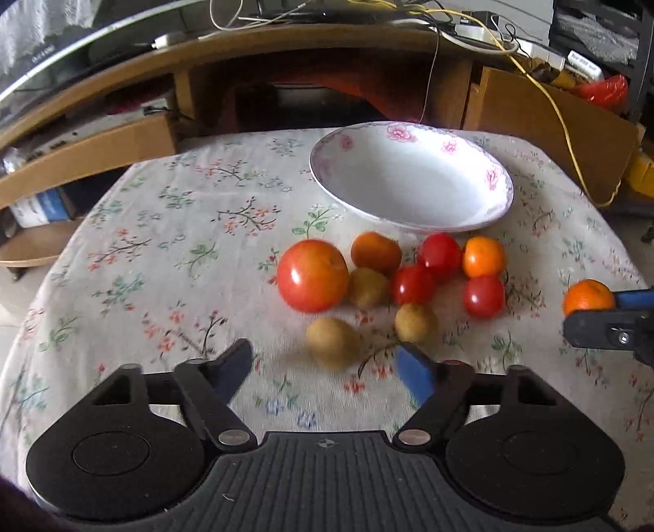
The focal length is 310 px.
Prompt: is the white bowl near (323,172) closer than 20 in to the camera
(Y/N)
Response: Y

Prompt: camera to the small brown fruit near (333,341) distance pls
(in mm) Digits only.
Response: 153

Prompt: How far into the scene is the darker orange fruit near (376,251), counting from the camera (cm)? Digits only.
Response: 19.1

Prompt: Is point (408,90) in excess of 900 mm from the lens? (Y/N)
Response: N

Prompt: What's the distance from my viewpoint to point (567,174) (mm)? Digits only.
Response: 401

